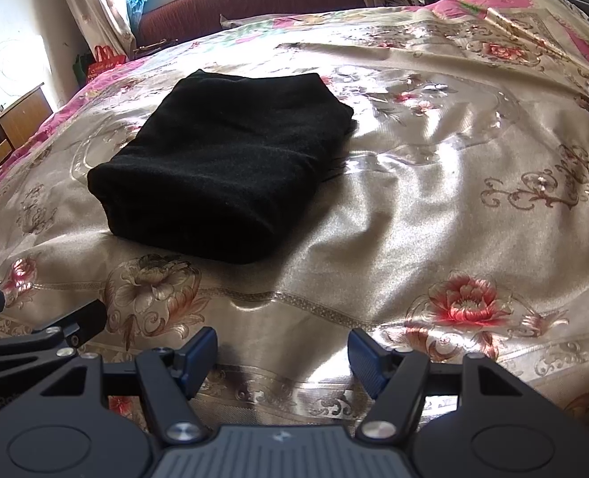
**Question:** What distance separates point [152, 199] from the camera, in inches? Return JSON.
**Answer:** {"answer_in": 8.9}

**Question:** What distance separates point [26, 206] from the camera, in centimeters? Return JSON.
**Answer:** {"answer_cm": 40.7}

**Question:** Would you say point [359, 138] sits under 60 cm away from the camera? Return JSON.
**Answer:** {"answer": true}

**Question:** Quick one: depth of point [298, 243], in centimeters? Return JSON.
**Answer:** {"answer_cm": 21.7}

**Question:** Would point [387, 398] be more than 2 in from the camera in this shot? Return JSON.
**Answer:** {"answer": true}

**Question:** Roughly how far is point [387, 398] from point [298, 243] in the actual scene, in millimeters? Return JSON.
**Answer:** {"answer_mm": 157}

